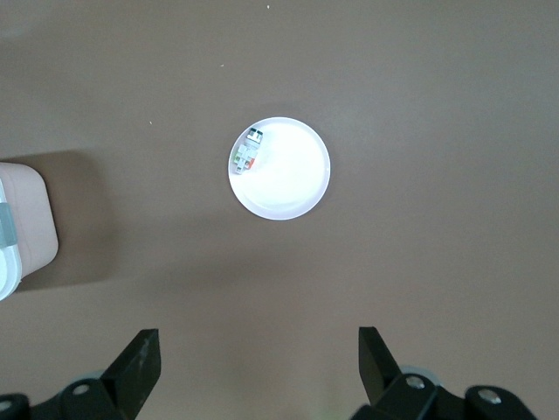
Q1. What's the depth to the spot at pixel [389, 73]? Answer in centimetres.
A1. About 60.0 centimetres.

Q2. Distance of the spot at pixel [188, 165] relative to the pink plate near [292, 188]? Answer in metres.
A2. About 0.198 metres.

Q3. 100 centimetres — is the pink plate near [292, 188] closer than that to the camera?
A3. Yes.

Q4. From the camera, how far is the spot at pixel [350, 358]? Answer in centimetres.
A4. About 67.5 centimetres.

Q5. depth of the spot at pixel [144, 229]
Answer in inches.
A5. About 25.5 inches.

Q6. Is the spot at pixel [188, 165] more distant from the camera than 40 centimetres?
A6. Yes.

